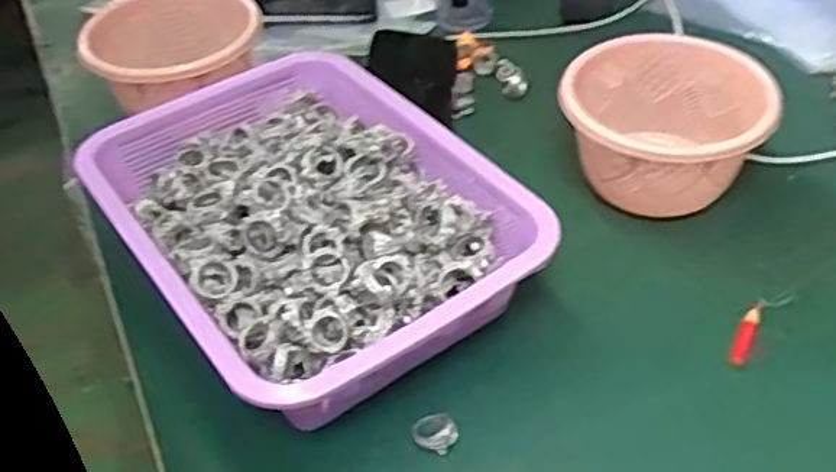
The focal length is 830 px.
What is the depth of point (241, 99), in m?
0.530
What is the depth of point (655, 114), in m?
0.580
